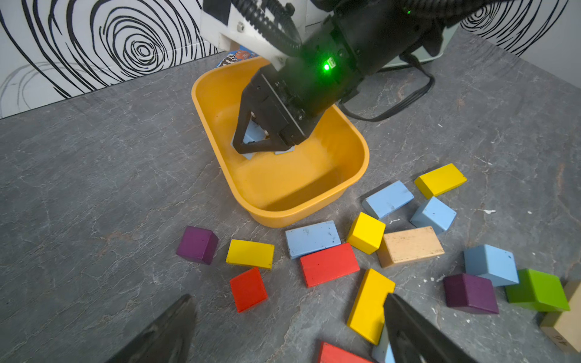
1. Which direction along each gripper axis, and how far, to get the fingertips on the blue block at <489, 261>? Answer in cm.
21.1 cm to the right; 7.7 cm down; 9.3 cm forward.
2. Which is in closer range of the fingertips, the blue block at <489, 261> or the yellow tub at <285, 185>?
The yellow tub.
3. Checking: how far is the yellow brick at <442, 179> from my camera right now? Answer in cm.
27.9 cm.
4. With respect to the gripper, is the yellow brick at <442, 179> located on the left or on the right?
Right.
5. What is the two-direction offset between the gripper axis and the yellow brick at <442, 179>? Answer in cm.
21.2 cm to the right; 3.4 cm down.
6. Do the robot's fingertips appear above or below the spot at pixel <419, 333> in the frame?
Above.
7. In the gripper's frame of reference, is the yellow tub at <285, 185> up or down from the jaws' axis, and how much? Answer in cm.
4.2 cm down.
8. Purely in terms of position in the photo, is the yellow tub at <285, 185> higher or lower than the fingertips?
Higher.
